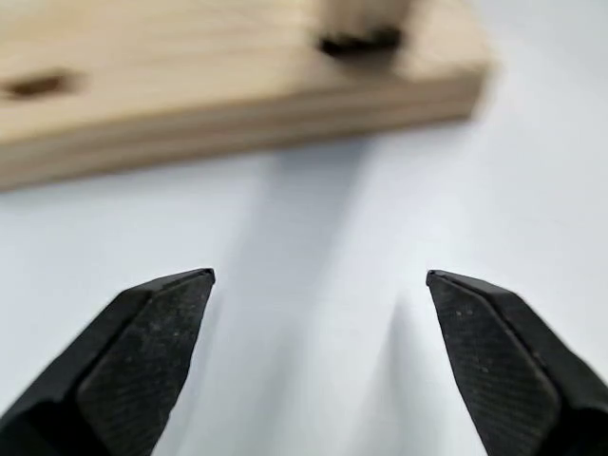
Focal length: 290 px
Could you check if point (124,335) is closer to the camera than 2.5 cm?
no
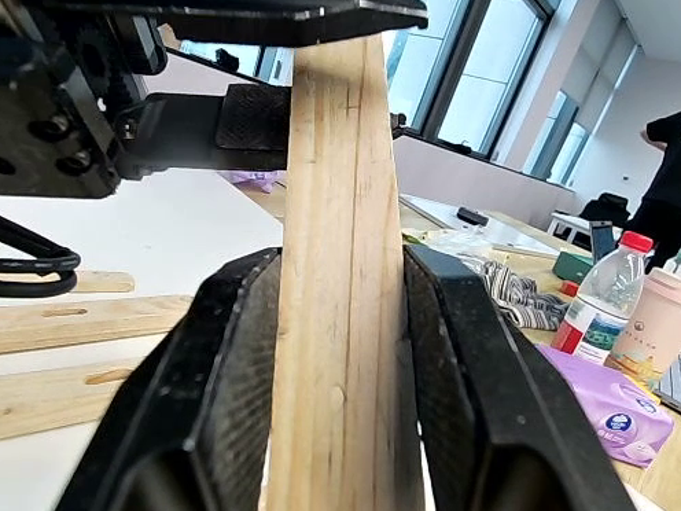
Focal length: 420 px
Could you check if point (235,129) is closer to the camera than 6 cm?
no
